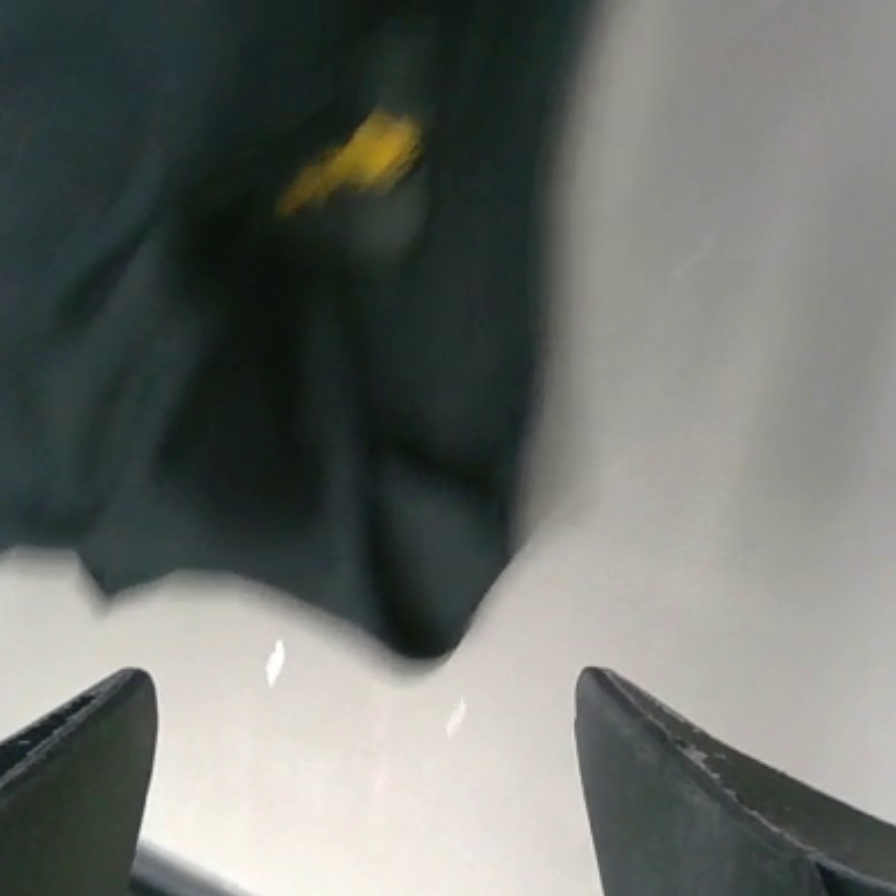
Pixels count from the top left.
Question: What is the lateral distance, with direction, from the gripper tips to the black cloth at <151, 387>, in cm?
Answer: 4 cm left.

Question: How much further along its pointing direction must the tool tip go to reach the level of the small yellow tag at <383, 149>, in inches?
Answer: 4 in.

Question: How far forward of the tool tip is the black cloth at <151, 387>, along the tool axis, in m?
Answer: 0.07 m.

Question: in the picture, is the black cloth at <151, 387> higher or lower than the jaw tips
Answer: Higher.

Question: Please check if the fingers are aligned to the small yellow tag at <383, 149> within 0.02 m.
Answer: No.

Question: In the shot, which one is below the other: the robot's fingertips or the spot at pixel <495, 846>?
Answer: The spot at pixel <495, 846>.

